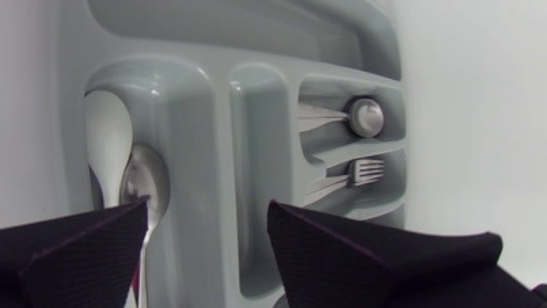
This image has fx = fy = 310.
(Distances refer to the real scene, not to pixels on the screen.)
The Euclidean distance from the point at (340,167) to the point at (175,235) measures 0.198m.
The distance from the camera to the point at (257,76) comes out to 0.162m.
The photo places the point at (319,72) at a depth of 0.192m.
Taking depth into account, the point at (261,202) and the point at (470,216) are 0.567m apart.
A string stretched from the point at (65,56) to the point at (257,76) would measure 0.099m.
